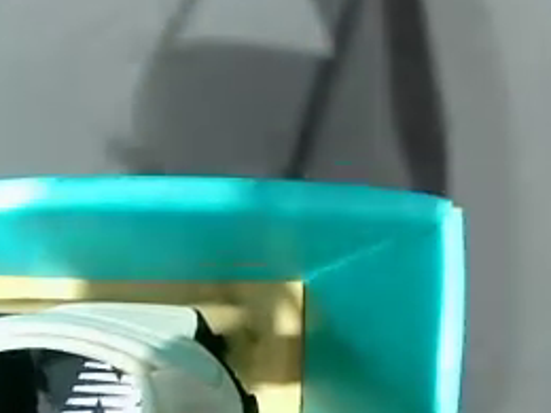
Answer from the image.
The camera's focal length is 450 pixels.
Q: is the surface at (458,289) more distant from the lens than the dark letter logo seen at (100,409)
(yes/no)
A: no
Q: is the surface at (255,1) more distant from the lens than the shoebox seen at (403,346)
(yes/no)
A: yes
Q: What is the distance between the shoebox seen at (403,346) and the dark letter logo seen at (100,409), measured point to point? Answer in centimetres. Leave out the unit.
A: 13.4
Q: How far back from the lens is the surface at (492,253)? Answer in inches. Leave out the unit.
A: 11.2
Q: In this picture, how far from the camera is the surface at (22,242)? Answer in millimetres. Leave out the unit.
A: 131
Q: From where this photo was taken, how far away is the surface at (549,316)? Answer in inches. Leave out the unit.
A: 11.5
